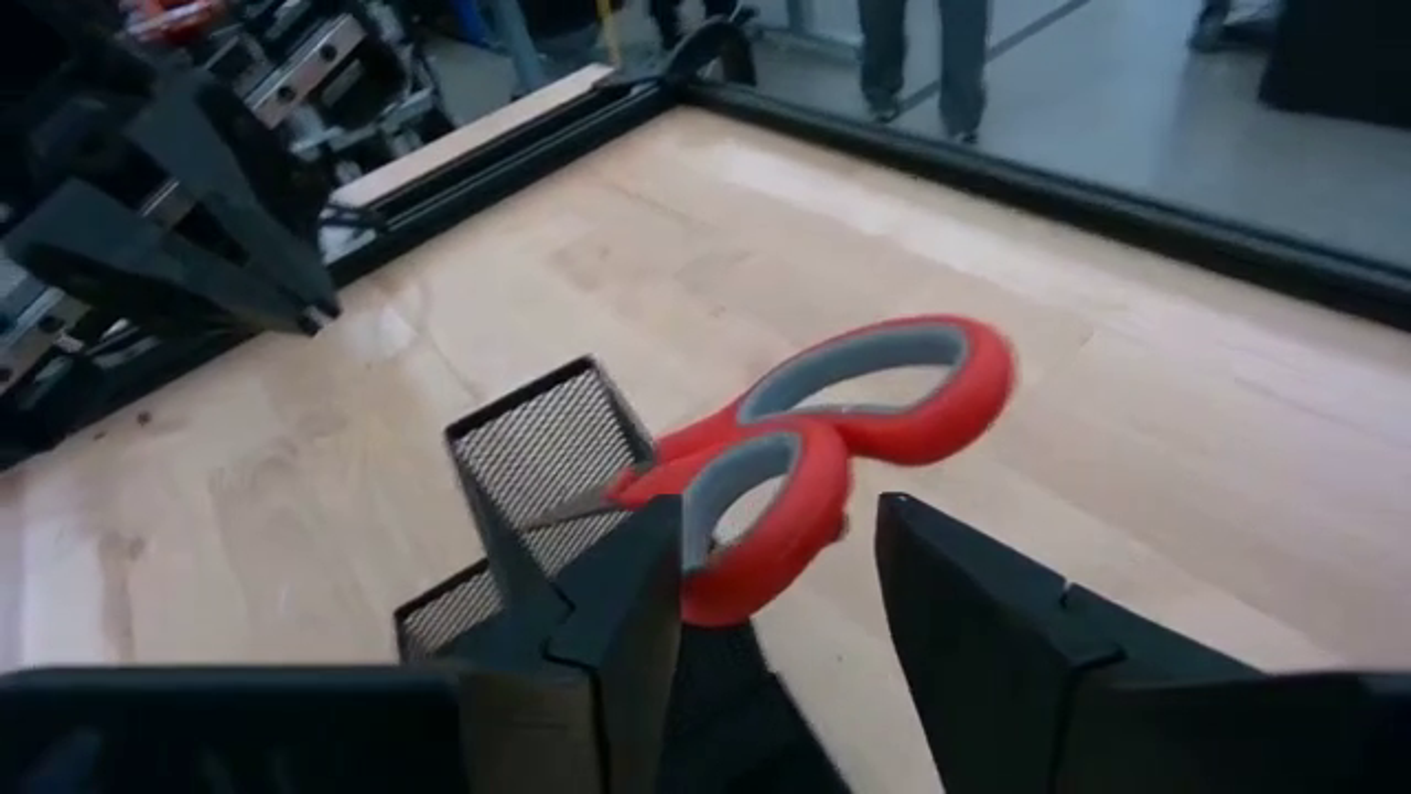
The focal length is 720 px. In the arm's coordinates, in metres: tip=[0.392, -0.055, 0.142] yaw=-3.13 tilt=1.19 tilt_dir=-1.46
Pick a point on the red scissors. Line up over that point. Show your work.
Red scissors: pixel (766, 440)
Where the gripper would land: (779, 518)
Error right in the picture ≈ -0.002 m
Error up in the picture ≈ 0.021 m
Picture right, in the arm's axes = (cos(yaw), sin(yaw)) = (cos(-3.13), sin(-3.13)) = (-1.000, -0.012)
Picture up, in the arm's axes = (-sin(yaw), cos(yaw)) = (0.012, -1.000)
Move = error right × picture right + error up × picture up = -0.002 × (-1.000, -0.012) + 0.021 × (0.012, -1.000) = (0.002, -0.021) m
Target = tip + move = (0.392, -0.055) + (0.002, -0.021) = (0.394, -0.076) m
Distance to move = √(0.002² + (-0.021)²) = 0.021 m
Lined up before the move (within 0.02 m)? 0.021 ≥ 0.02, so no
